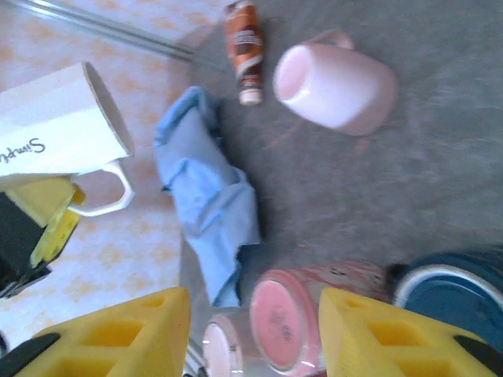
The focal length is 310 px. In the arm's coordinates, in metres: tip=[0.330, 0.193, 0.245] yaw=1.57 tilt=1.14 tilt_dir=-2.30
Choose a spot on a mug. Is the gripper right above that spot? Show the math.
Mug: at (338, 88)
Where the gripper would land: (475, 277)
Gap right in the picture ≈ -0.091 m
Gap up in the picture ≈ 0.155 m
Picture right, in the arm's axes = (cos(yaw), sin(yaw)) = (cos(1.57), sin(1.57)) = (0.001, 1.000)
Picture up, in the arm's axes = (-sin(yaw), cos(yaw)) = (-1.000, 0.001)
Move = gap right × picture right + gap up × picture up = -0.091 × (0.001, 1.000) + 0.155 × (-1.000, 0.001) = (-0.155, -0.091) m
Goal = tip + move = (0.330, 0.193) + (-0.155, -0.091) = (0.175, 0.102) m
Length of the move = √((-0.155)² + (-0.091)²) = 0.180 m
Lined up (within 0.02 m)? 0.180 ≥ 0.02, so no
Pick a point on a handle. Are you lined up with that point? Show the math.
Handle: at (114, 166)
Where the gripper would land: (475, 277)
Gap right in the picture ≈ -0.179 m
Gap up in the picture ≈ 0.079 m
Picture right, in the arm's axes = (cos(yaw), sin(yaw)) = (cos(1.57), sin(1.57)) = (0.001, 1.000)
Picture up, in the arm's axes = (-sin(yaw), cos(yaw)) = (-1.000, 0.001)
Move = gap right × picture right + gap up × picture up = -0.179 × (0.001, 1.000) + 0.079 × (-1.000, 0.001) = (-0.079, -0.179) m
Goal = tip + move = (0.330, 0.193) + (-0.079, -0.179) = (0.251, 0.014) m
Length of the move = √((-0.079)² + (-0.179)²) = 0.196 m
Lined up (within 0.02 m)? 0.196 ≥ 0.02, so no
